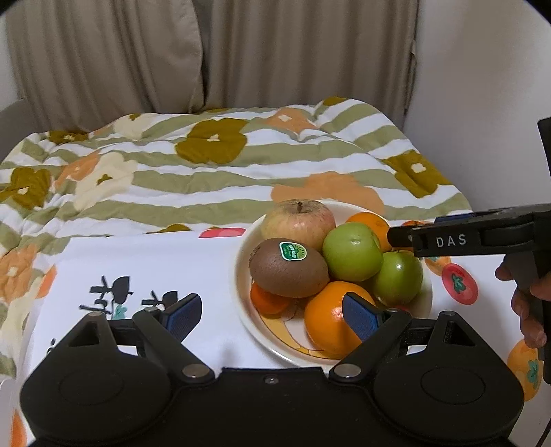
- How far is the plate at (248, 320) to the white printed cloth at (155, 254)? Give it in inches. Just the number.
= 6.2
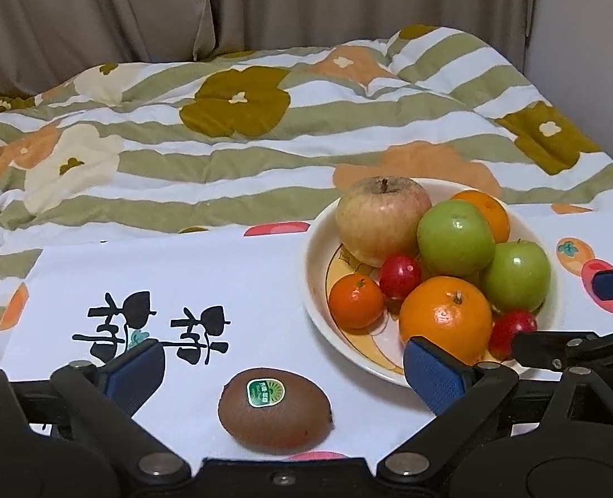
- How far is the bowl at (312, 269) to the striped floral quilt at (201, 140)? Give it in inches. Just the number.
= 24.6
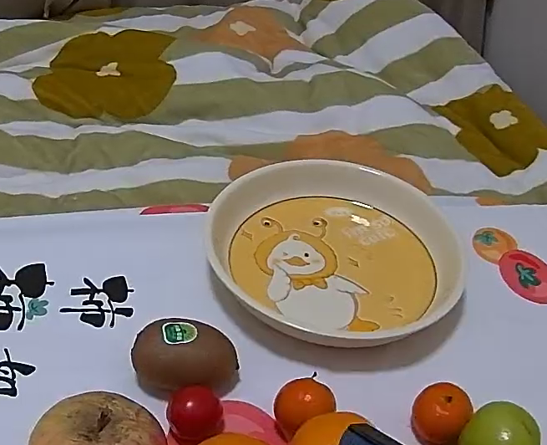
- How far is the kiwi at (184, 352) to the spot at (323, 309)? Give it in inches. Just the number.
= 4.6
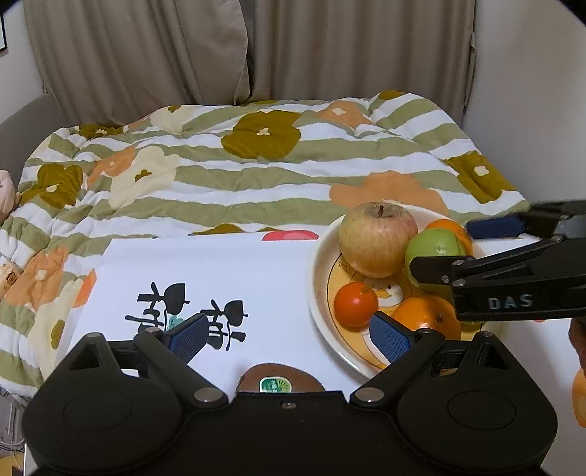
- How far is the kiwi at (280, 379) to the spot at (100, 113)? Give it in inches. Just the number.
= 61.3
